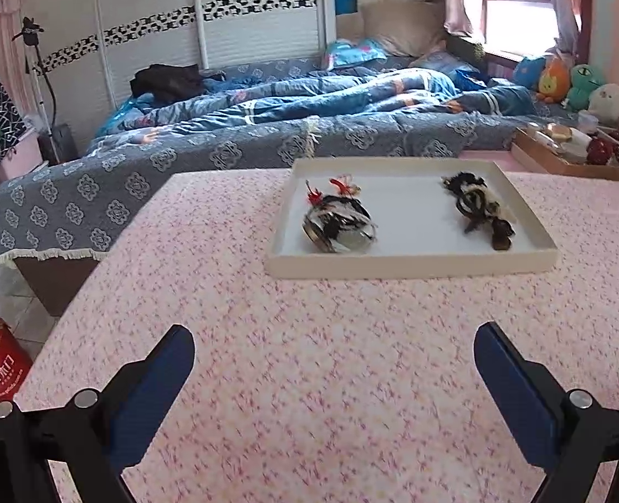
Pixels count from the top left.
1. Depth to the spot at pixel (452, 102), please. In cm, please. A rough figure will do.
99cm
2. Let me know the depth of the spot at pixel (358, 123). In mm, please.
847mm
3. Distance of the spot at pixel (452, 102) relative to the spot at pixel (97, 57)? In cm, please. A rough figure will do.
293cm
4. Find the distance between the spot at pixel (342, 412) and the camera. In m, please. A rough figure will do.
0.25m
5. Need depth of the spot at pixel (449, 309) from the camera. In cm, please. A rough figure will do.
32cm
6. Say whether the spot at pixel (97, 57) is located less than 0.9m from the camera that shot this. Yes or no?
No
